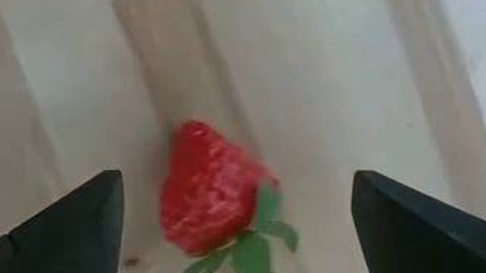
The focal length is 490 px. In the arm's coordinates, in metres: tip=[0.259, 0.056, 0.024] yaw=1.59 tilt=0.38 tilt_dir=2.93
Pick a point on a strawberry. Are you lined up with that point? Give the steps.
Strawberry: at (210, 205)
Going straight down, the gripper lands at: (244, 186)
Gap right in the image: about -0.009 m
Gap up in the image: about -0.005 m
Image right, in the arm's axes = (cos(yaw), sin(yaw)) = (cos(1.59), sin(1.59)) = (-0.019, 1.000)
Image up, in the arm's axes = (-sin(yaw), cos(yaw)) = (-1.000, -0.019)
Move = gap right * image right + gap up * image up = -0.009 * (-0.019, 1.000) + (-0.005) * (-1.000, -0.019) = (0.005, -0.009) m
Goal = tip + move = (0.259, 0.056) + (0.005, -0.009) = (0.264, 0.047) m
Length of the move = sqrt(0.005^2 + (-0.009)^2) = 0.010 m
Lined up (within 0.02 m)? 0.010 < 0.02, so yes
